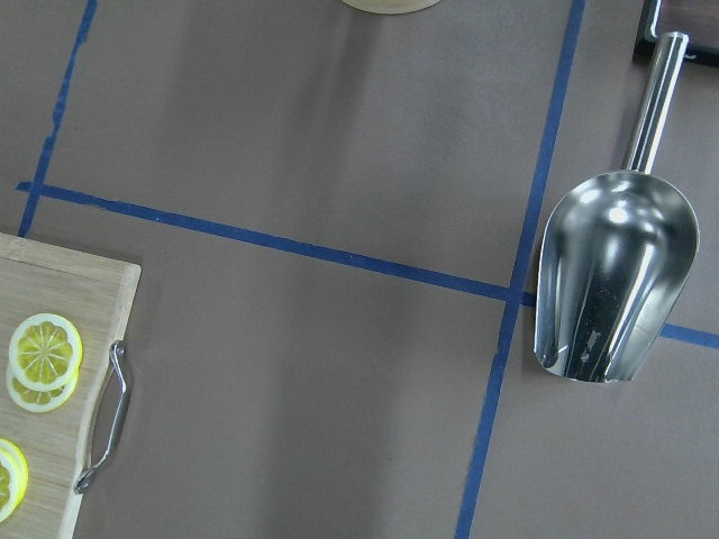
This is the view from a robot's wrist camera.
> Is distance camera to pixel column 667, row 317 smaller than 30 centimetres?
No
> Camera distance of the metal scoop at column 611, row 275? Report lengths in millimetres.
351
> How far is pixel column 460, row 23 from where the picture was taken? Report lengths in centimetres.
41.4
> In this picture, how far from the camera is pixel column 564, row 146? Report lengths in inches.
15.6
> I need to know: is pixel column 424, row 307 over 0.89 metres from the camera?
No
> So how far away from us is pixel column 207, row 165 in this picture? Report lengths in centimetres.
42.3
